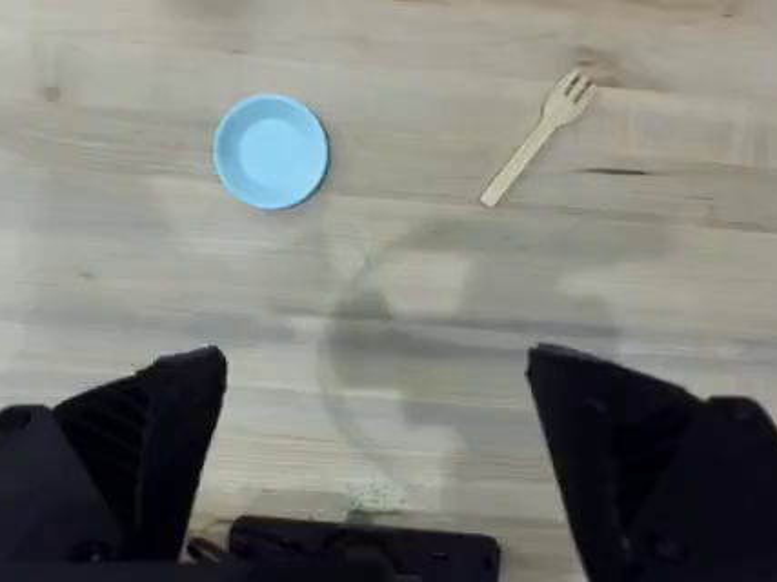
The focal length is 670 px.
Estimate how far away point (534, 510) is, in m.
0.497
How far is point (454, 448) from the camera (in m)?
0.492
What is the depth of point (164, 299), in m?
0.482
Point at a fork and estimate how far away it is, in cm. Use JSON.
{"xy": [568, 99], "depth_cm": 46.5}
